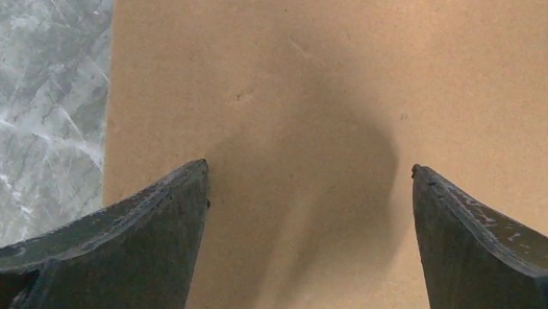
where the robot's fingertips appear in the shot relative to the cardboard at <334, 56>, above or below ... below
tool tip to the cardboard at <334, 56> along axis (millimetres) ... 39
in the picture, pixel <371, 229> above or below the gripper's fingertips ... below
